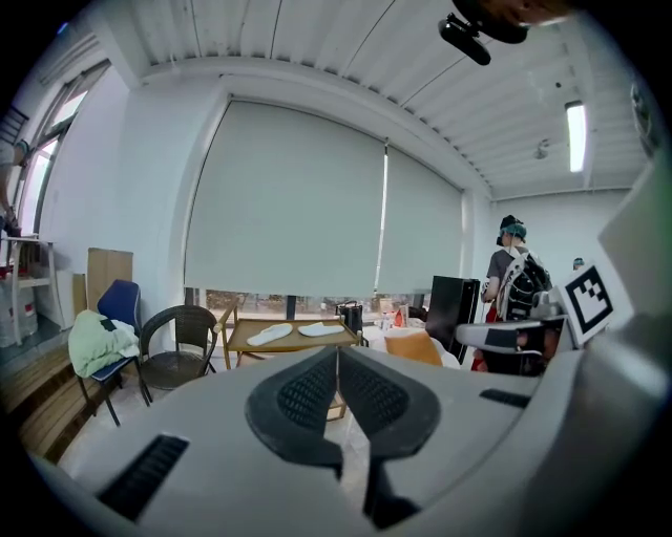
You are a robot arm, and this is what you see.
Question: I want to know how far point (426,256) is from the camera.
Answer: It's roughly 77.7 in from the lens.

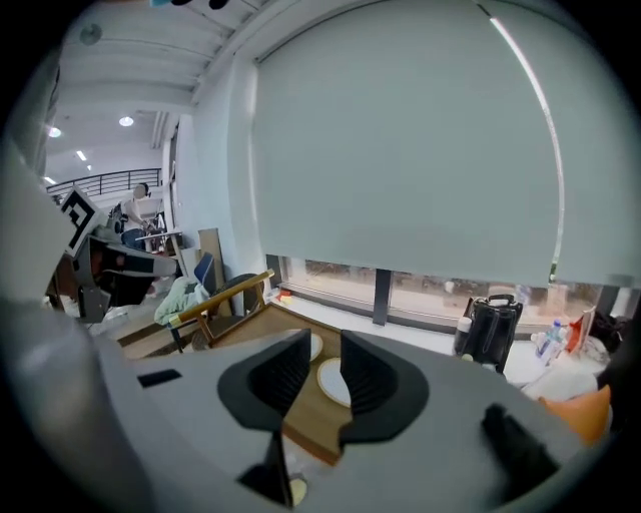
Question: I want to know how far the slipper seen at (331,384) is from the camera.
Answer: It's roughly 10.5 in from the lens.

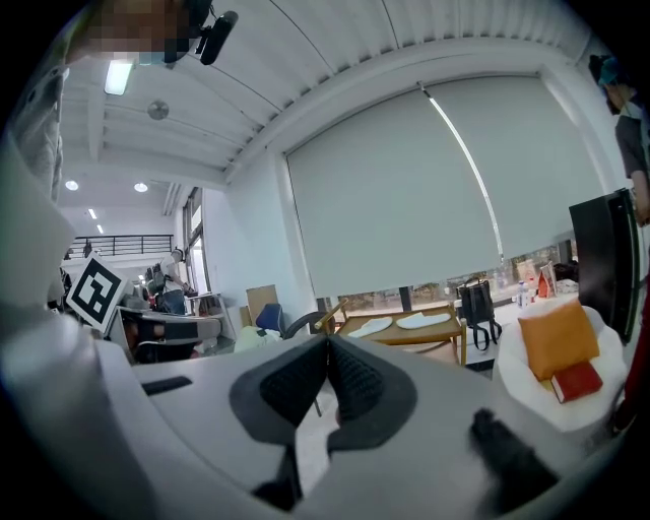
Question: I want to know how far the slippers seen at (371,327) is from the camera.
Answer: It's roughly 31.5 in from the lens.

